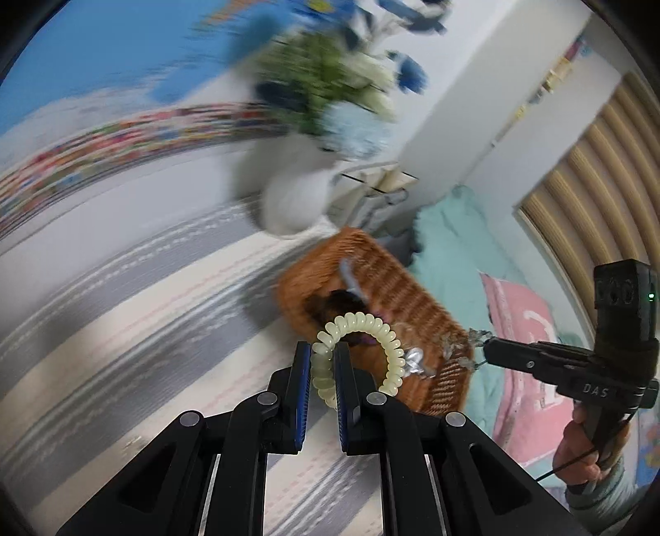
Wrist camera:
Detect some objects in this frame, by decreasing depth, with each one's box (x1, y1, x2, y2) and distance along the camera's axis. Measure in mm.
- teal blanket: [409, 186, 551, 476], 731 mm
- brown wicker basket: [278, 228, 472, 415], 392 mm
- silver hair clip: [403, 347, 436, 378], 337 mm
- white vase: [261, 134, 343, 237], 327 mm
- clear beaded bracelet: [311, 312, 405, 409], 116 mm

